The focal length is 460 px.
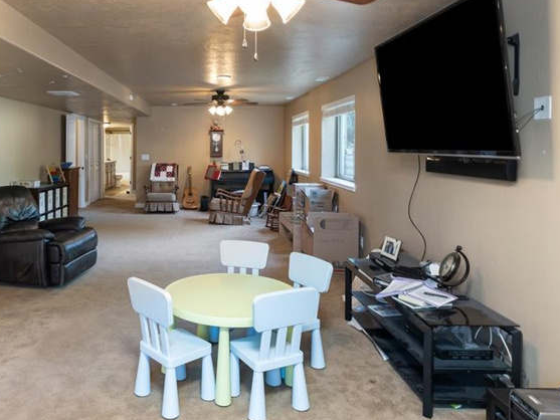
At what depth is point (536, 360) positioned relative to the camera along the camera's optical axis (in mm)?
2800

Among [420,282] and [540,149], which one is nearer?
[540,149]

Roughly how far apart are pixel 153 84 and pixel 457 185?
4424 millimetres

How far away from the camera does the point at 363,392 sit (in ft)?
9.41

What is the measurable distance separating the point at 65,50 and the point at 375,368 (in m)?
3.48

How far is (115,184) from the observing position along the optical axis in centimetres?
1456

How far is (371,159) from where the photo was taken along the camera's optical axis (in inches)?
200

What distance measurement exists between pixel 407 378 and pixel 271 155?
758 cm

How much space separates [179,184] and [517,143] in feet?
27.3

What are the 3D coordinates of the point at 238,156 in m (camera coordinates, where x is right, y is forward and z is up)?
(-0.95, 10.12, 1.20)

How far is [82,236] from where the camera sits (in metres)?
4.67

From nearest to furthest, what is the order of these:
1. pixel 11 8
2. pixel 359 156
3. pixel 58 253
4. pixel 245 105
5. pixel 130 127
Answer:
pixel 11 8 < pixel 58 253 < pixel 359 156 < pixel 245 105 < pixel 130 127

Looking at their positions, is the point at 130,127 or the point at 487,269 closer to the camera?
the point at 487,269

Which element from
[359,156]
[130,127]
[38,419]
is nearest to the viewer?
[38,419]

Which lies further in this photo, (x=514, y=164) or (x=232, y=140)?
(x=232, y=140)

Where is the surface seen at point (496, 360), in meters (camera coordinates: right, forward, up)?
(1.13, 2.87, -0.80)

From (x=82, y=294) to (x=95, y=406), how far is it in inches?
75.8

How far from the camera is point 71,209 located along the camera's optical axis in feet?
25.2

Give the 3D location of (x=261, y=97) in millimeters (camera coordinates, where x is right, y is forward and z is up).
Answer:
(-367, 8380, 2051)

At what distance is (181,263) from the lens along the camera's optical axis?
5375mm

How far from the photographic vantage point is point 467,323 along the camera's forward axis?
2.69 m

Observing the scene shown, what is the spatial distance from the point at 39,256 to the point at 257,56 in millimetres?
2934

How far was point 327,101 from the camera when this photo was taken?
263 inches
